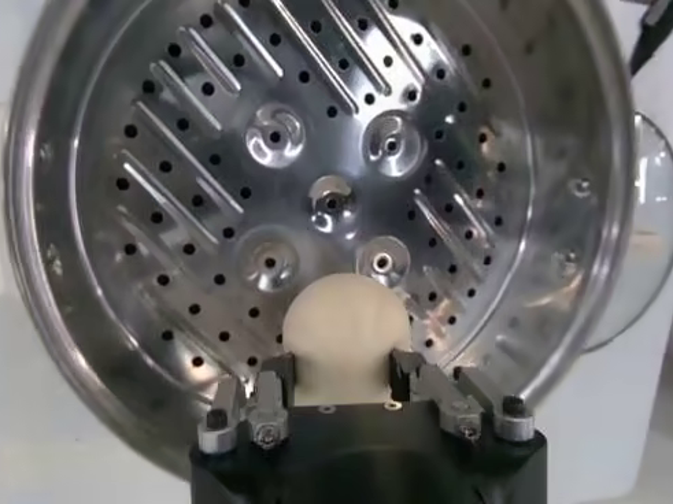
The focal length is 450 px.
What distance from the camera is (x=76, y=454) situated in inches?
16.52

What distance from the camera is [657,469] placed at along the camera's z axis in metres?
0.664

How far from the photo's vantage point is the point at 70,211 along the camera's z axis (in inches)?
8.49

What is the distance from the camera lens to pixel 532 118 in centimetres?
29.0

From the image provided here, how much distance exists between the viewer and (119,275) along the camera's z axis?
246 mm

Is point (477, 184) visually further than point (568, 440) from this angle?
No

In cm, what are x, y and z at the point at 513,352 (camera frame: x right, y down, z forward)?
(11.0, 6.3, 28.4)

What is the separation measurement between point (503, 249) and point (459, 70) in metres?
0.123

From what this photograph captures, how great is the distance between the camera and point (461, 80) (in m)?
0.282

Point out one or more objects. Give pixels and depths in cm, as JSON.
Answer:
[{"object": "perforated tray", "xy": [331, 206], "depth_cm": 27.6}]

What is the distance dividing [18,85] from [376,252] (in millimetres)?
200

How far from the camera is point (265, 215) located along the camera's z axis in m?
0.265

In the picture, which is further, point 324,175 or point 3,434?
point 3,434

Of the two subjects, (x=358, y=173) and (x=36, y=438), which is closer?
(x=358, y=173)

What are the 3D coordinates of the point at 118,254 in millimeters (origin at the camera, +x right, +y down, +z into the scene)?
(-120, 1, 244)

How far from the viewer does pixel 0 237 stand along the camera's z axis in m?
0.185

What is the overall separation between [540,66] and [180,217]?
223 mm

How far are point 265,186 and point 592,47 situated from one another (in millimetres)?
182
